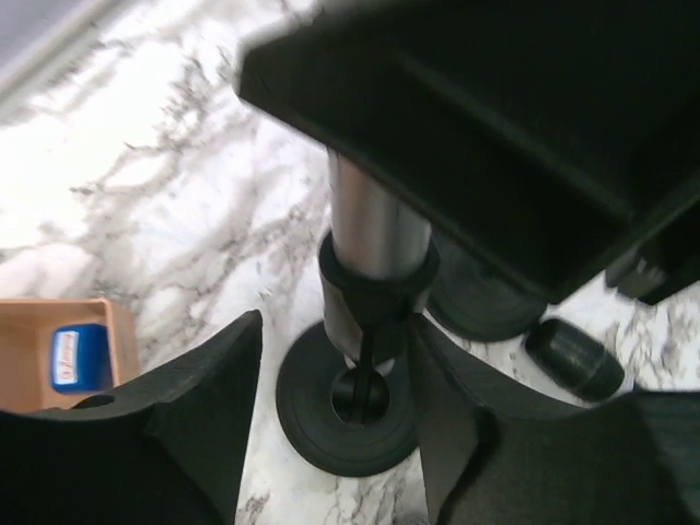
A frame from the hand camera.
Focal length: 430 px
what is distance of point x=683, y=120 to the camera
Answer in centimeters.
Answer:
6.2
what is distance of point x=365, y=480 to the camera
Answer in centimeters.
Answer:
30.0
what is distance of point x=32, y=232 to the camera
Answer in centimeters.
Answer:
31.1
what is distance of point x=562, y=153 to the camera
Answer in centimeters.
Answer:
7.2
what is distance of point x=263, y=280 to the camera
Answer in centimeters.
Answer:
32.5
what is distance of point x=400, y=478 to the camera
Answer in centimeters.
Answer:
30.4
